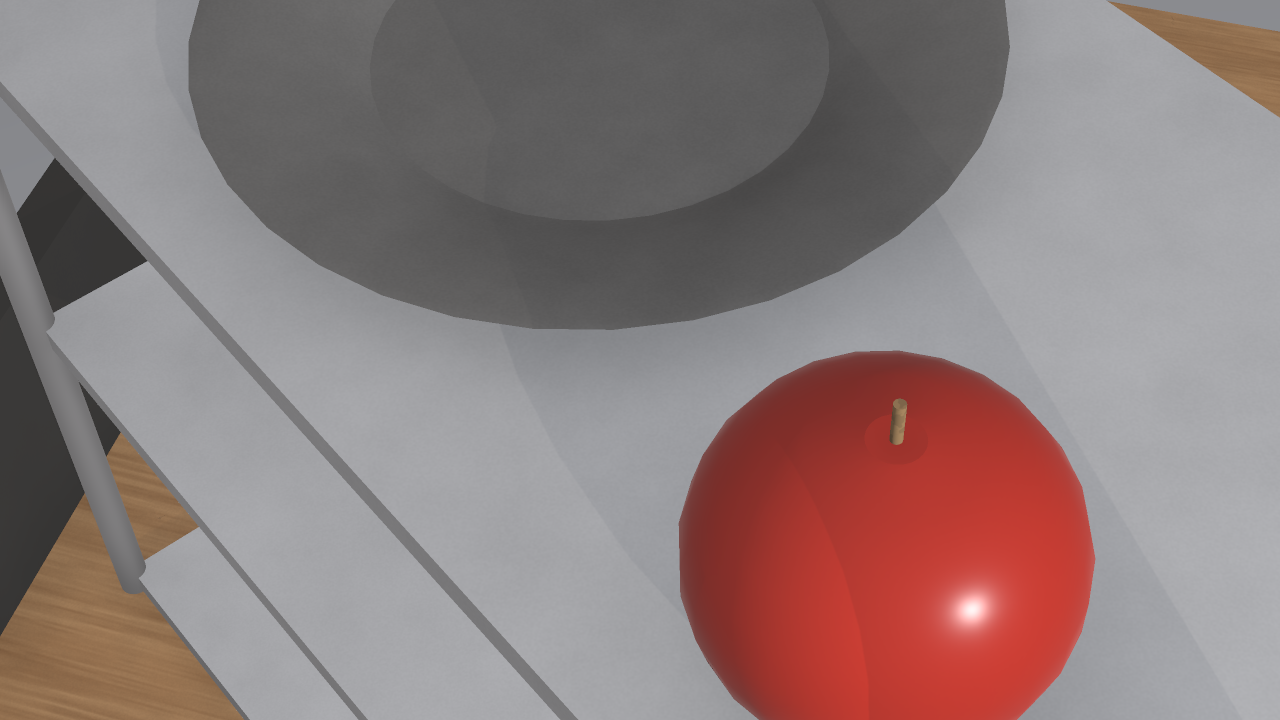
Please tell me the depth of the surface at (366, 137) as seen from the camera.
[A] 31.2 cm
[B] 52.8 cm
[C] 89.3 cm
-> B
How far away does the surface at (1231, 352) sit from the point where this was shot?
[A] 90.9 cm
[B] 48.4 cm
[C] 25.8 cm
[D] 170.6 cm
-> B
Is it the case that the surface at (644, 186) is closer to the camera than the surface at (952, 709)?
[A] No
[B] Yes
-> A
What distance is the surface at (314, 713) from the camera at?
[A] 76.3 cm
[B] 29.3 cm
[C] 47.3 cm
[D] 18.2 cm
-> A
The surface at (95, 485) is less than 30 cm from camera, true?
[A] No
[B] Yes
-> A
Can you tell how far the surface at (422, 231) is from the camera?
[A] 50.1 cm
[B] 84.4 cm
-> A
